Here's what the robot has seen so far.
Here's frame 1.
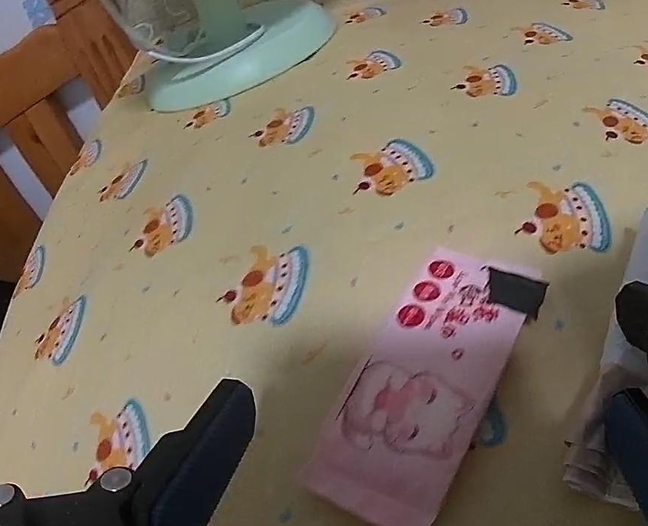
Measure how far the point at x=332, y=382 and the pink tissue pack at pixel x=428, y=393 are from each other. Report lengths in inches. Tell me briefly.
Somewhere around 1.4 inches.
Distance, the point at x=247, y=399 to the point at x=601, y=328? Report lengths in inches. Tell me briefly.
I'd say 4.2 inches.
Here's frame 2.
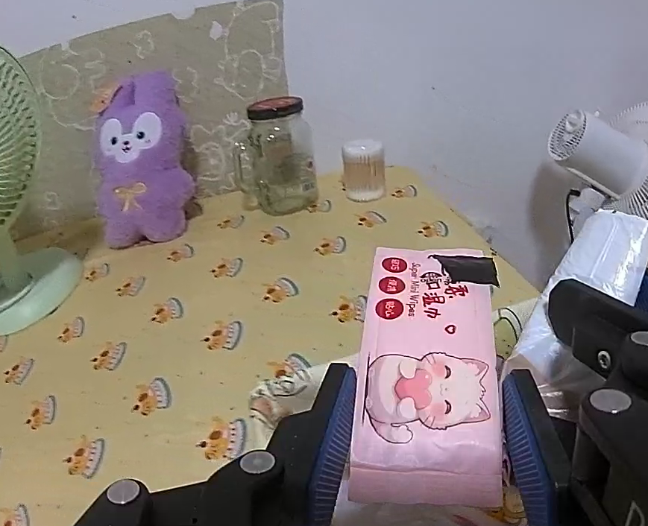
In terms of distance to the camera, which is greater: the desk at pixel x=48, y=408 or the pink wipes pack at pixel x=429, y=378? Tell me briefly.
The desk, I'd say.
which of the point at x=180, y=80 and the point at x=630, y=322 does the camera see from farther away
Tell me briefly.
I think the point at x=180, y=80.
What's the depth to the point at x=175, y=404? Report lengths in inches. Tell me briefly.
Looks like 13.3 inches.
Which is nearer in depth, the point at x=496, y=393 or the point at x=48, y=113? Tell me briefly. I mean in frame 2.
The nearer one is the point at x=496, y=393.
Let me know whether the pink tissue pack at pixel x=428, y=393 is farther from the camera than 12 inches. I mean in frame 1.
No
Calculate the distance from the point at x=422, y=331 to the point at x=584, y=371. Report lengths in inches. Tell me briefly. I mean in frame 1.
My estimate is 2.0 inches.
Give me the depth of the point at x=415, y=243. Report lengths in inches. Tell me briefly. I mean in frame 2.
It's roughly 19.5 inches from the lens.
